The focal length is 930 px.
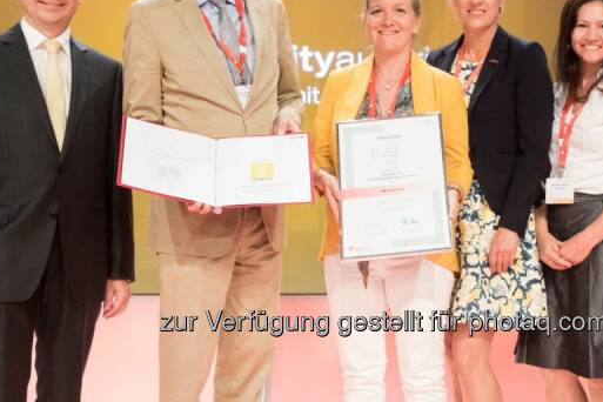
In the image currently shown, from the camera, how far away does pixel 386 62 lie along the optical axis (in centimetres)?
307

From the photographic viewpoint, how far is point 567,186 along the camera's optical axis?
9.84ft

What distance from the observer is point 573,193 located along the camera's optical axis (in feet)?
9.84

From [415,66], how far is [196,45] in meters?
0.70

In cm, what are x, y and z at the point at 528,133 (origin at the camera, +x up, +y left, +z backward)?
(22, -75, -302)

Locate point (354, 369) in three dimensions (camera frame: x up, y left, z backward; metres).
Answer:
(-0.56, -0.18, -3.06)

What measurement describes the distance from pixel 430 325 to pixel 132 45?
4.29 feet

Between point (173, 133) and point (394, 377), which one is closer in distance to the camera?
point (173, 133)

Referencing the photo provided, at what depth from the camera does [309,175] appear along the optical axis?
2883 millimetres

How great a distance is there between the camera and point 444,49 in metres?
3.26

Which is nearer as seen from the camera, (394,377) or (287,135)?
(287,135)

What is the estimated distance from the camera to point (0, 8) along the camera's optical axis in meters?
5.75

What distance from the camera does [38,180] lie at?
9.63 feet

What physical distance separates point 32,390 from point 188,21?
3.02 metres

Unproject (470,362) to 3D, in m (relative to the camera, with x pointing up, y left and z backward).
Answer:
(-0.54, -0.57, -3.07)

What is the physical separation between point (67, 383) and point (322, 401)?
2.27 meters

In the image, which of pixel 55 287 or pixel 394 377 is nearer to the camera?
pixel 55 287

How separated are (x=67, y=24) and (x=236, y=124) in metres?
0.63

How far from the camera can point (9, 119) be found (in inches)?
116

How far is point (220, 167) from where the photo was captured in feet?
9.53

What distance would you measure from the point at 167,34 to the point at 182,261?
72 centimetres
